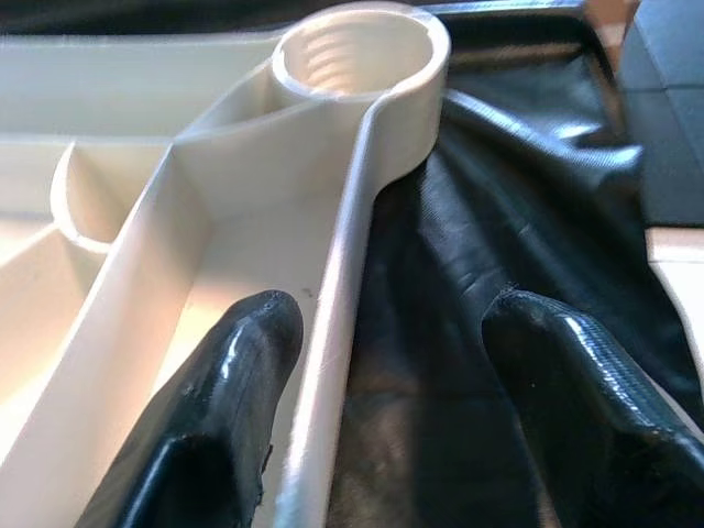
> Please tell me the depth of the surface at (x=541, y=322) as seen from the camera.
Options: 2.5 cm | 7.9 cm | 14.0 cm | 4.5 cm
7.9 cm
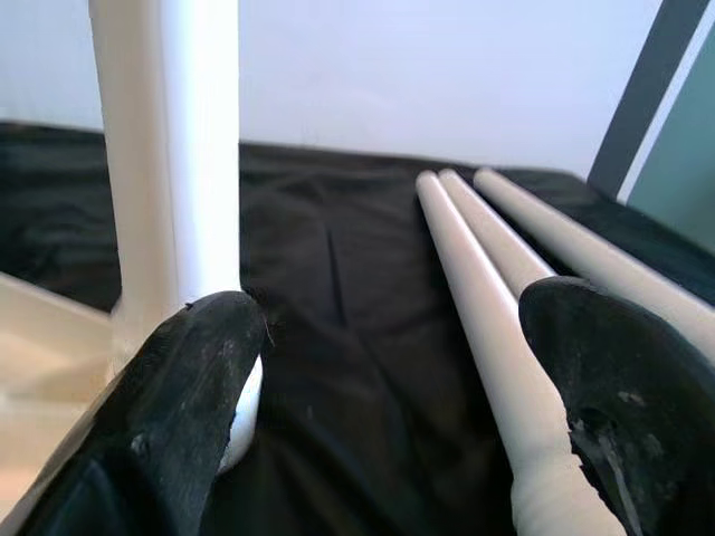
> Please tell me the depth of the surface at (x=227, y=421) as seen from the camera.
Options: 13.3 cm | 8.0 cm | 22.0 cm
8.0 cm
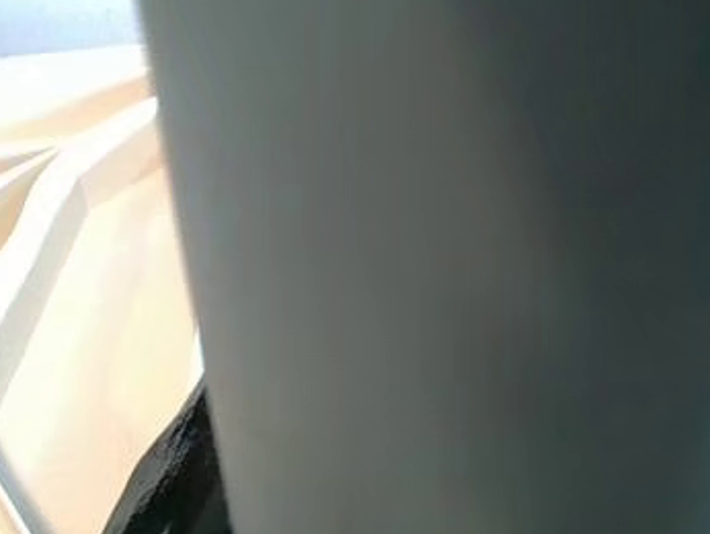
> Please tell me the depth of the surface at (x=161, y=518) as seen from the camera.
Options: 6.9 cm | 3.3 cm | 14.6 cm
6.9 cm
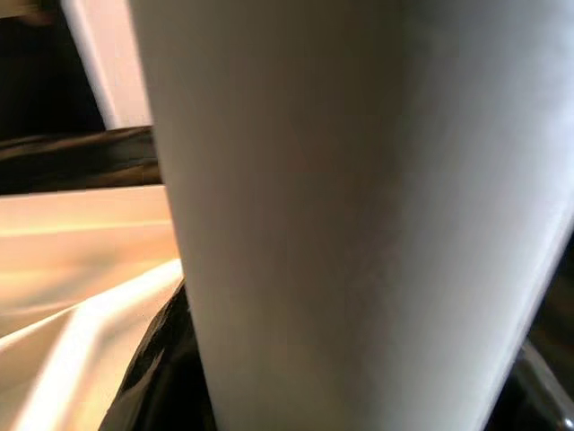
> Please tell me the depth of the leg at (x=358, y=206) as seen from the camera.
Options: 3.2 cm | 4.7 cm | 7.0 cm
4.7 cm
